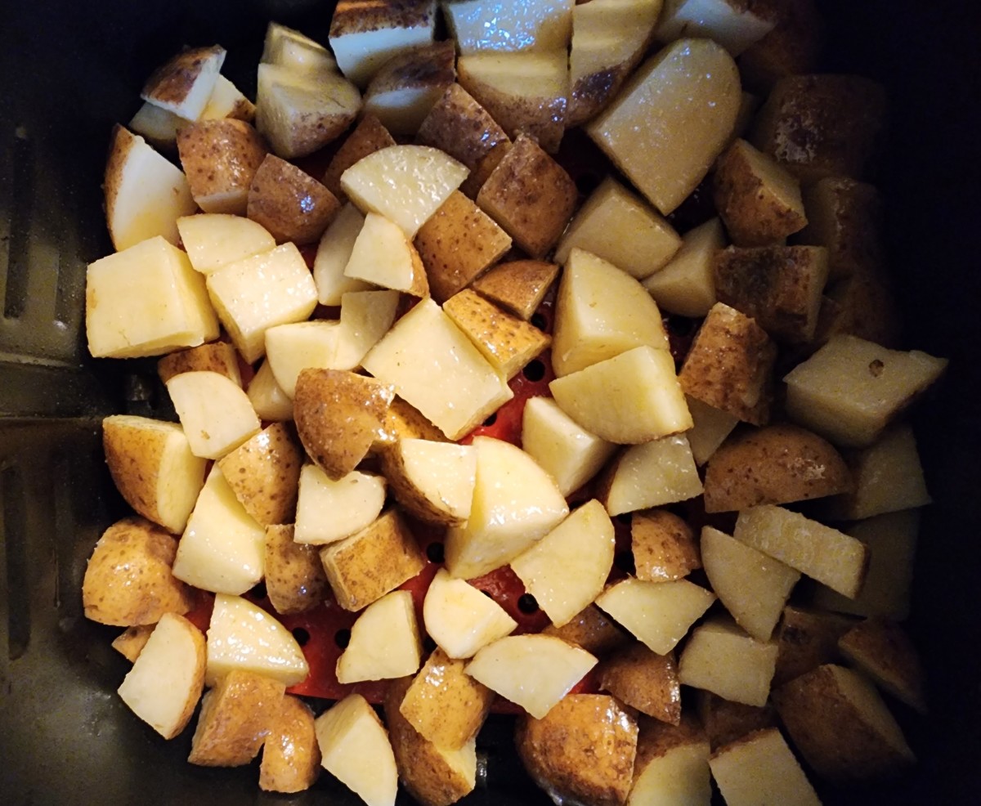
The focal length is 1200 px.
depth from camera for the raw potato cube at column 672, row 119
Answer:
Depth: 30.0 cm.
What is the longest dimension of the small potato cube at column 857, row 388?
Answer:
Somewhere around 3.9 cm.
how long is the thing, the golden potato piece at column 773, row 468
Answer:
Estimated 3.4 cm.
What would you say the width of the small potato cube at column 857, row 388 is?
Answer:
I'd estimate 2.7 cm.
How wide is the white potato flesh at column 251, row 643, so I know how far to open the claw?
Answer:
The white potato flesh at column 251, row 643: about 2.3 cm.
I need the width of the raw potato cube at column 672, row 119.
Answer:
Probably around 2.9 cm.
